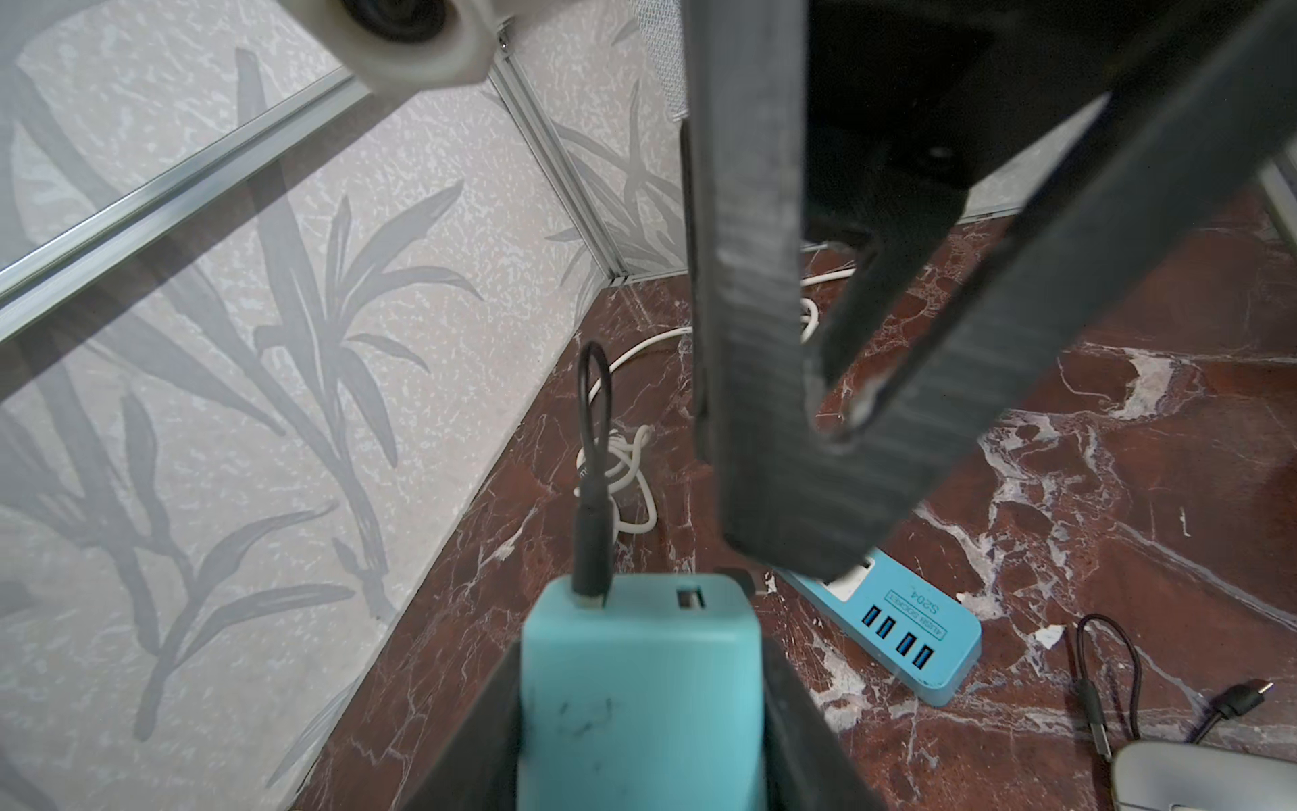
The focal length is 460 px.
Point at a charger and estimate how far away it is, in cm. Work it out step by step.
Pixel: (889, 609)
Endpoints: (857, 643), (917, 575)
Span in the image = √((917 - 857)² + (643 - 575)²) = 91 px
Actual span ≈ 5.4 cm
Depth = focal length · actual span / span in the image = 460 · 5.4 / 91 = 27.3 cm
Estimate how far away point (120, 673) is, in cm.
37.2
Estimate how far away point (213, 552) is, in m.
0.42
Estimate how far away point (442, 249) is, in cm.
60.0
